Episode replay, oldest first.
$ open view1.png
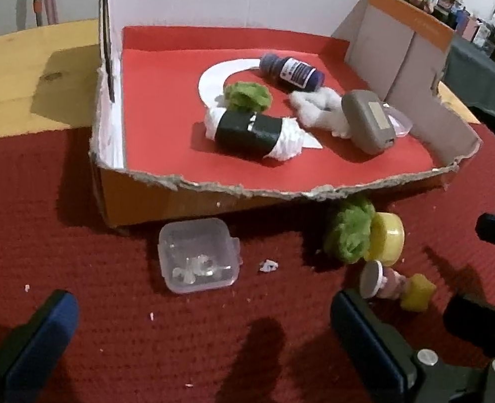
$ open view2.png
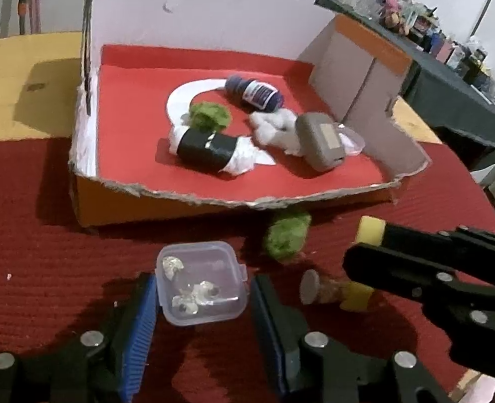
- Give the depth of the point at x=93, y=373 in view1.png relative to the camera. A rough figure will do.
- about 102 millimeters
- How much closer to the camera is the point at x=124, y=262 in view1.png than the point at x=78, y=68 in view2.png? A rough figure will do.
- 139 millimeters
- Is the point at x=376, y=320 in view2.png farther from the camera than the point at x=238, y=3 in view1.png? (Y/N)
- N
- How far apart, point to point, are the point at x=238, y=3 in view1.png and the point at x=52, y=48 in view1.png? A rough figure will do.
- about 211 millimeters
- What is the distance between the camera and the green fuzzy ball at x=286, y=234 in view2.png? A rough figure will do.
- about 178 millimeters
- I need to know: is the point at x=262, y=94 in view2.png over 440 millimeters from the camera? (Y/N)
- N
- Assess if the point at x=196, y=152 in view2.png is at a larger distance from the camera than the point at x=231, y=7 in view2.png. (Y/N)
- N
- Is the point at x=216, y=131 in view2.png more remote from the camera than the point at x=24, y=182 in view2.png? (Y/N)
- Y
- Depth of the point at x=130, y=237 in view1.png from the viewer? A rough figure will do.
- about 145 millimeters
